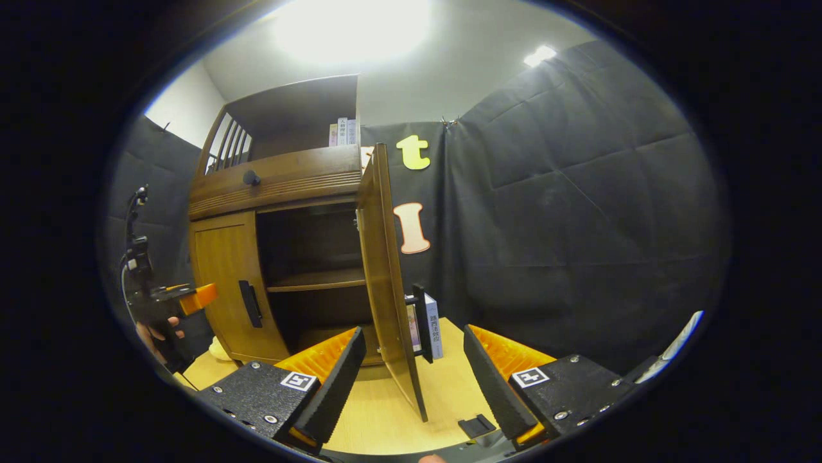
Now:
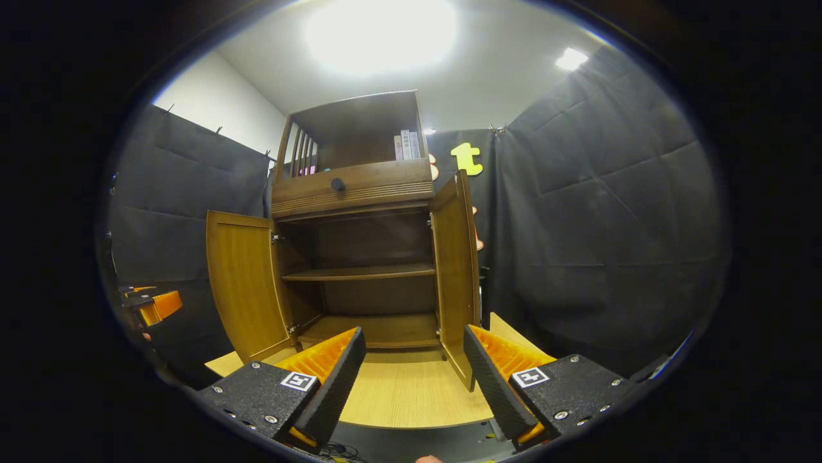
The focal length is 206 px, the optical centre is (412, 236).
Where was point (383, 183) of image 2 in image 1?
[303, 175]
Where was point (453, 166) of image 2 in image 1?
[397, 160]
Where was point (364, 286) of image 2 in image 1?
[298, 295]
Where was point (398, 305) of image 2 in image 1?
[337, 315]
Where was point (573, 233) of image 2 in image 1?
[532, 230]
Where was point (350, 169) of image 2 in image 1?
[268, 160]
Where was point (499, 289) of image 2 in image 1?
[451, 294]
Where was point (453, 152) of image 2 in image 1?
[399, 144]
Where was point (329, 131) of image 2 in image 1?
[266, 122]
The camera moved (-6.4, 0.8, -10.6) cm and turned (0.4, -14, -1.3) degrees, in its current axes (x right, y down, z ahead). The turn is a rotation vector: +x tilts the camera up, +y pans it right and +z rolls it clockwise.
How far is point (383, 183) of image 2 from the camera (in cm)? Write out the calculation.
Same point in image 1: (303, 175)
Lens distortion: too large to triangulate
Depth: about 59.5 cm
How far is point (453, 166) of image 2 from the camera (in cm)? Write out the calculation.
Same point in image 1: (397, 160)
Lens distortion: too large to triangulate
Depth: about 130.9 cm
